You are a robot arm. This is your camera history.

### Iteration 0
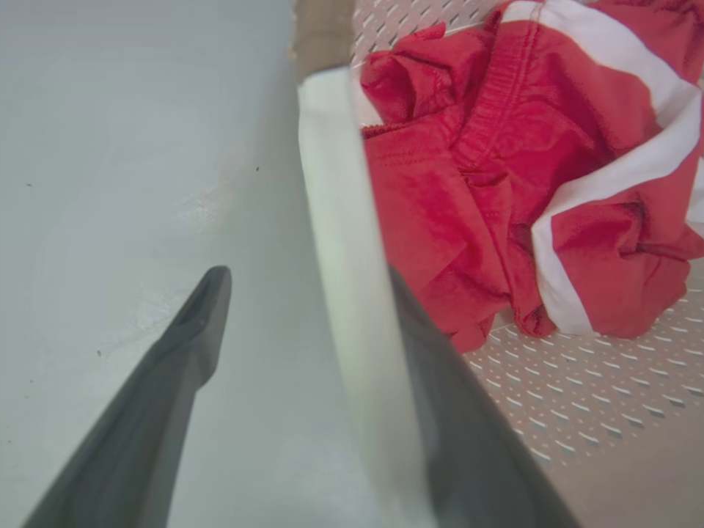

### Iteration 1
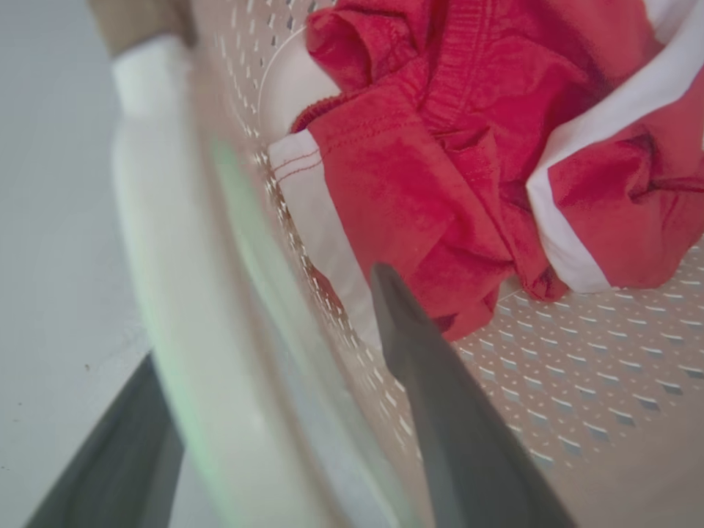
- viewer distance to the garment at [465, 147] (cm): 20
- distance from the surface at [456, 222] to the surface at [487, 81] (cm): 7
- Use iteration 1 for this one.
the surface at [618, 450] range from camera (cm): 16
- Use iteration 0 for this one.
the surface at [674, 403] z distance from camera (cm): 20
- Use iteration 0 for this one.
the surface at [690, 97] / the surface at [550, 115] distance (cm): 7
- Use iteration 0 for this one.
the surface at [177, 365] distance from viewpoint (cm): 7
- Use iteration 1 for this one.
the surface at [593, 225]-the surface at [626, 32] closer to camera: surface at [626, 32]
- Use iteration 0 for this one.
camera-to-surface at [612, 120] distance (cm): 20
